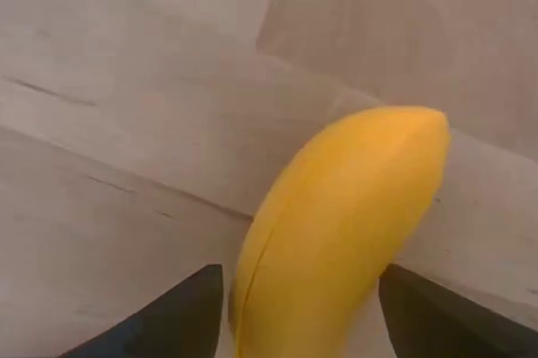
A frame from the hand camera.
The yellow banana at pixel (348, 201) sits 3 centimetres from the gripper's fingertips.
